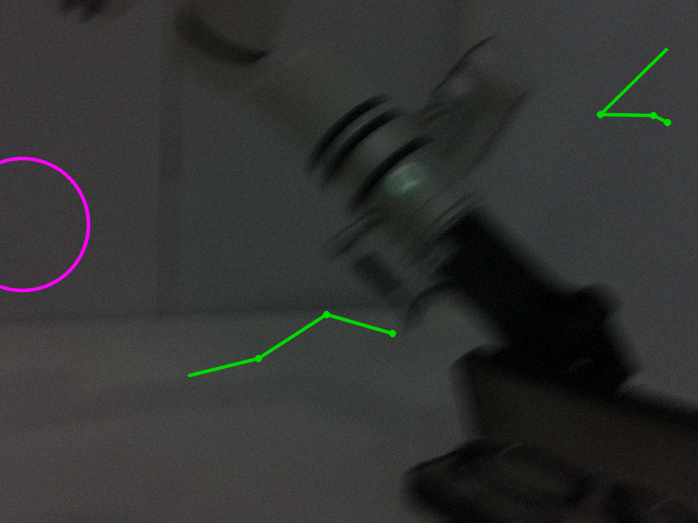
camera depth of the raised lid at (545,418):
35.1 cm
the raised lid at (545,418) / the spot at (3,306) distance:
53.9 cm
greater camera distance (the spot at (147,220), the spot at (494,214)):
the spot at (494,214)
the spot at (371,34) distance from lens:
75.7 cm
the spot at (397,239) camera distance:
37.2 cm
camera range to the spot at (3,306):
65.3 cm
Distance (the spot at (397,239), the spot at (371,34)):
45.9 cm
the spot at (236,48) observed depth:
37.2 cm
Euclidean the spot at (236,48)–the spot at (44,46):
34.0 cm
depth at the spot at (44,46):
61.6 cm
